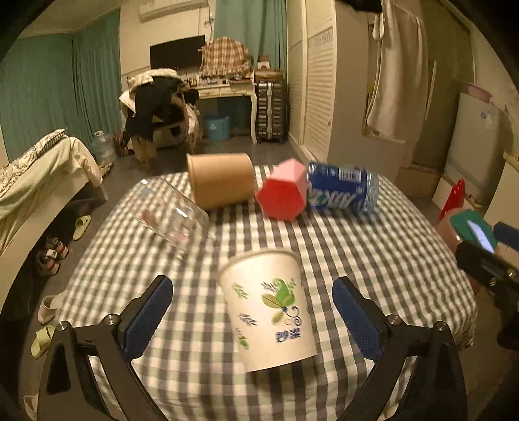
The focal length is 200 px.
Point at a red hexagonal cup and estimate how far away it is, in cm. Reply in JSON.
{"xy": [284, 194], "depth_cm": 25.2}
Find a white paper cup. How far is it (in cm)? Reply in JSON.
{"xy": [271, 311], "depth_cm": 11.4}
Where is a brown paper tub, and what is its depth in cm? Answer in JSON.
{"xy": [222, 183], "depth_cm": 25.7}
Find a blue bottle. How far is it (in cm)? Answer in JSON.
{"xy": [342, 193], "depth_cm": 25.5}
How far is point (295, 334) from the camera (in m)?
0.11
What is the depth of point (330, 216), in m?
0.28
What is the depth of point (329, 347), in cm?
13.8
